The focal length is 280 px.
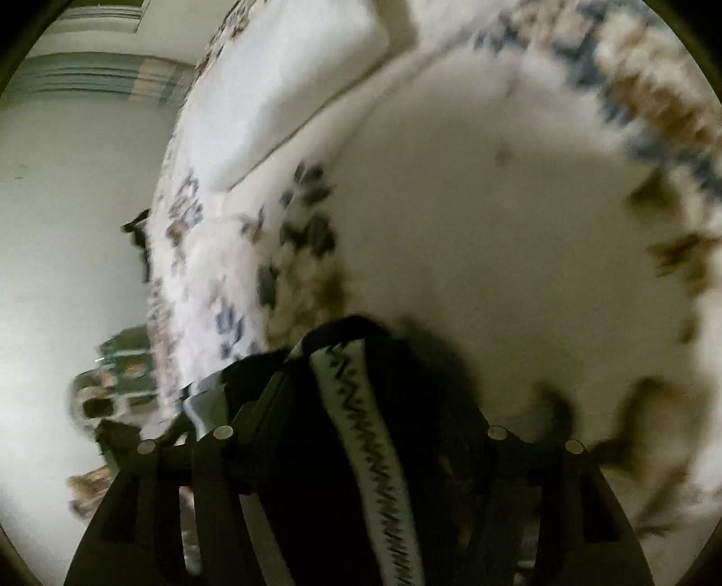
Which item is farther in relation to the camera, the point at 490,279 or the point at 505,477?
the point at 490,279

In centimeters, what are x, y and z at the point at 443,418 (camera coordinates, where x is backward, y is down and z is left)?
(-7.8, 3.6, -2.5)

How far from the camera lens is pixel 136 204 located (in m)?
1.197

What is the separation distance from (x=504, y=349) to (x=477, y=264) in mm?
34

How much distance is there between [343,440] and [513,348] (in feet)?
0.233

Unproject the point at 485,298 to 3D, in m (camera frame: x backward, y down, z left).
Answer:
(-0.099, -0.002, -0.048)

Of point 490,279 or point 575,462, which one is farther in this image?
point 490,279

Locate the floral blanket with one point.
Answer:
(474, 203)

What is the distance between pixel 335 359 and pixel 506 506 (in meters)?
0.079

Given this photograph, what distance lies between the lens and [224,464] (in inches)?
2.21

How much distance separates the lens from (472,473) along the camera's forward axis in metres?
0.060

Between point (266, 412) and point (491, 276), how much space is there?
0.094 metres

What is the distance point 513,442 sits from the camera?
0.062 m

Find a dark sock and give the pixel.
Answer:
(361, 406)

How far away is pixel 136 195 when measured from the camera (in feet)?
3.900

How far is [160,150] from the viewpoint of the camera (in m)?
1.271

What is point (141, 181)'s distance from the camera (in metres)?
1.203

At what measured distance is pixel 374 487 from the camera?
78mm
